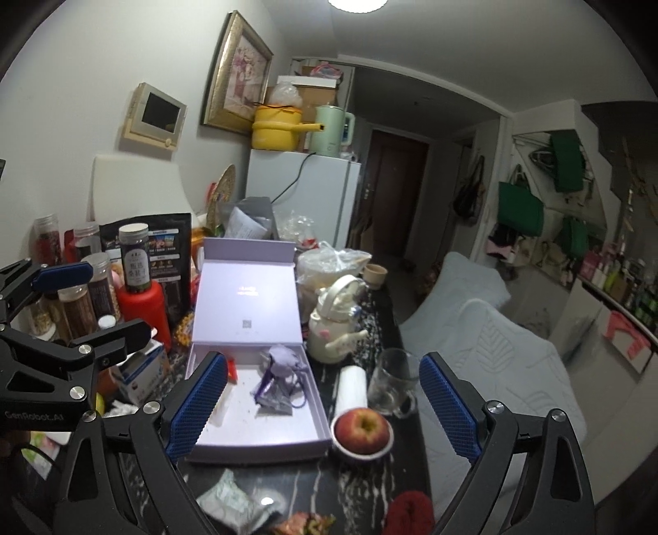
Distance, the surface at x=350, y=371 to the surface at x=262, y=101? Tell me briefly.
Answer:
Somewhere around 1.29 m.
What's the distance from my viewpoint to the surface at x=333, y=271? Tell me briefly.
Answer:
I'd say 0.59 m.
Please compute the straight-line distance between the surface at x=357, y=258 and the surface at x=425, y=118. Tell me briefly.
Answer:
roughly 2.73 m
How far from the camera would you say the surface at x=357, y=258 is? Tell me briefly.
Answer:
Looks like 0.62 m.
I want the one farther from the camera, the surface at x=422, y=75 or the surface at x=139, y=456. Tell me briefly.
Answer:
Farther: the surface at x=422, y=75
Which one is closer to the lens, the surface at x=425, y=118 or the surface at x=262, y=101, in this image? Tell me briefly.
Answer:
The surface at x=262, y=101 is closer.
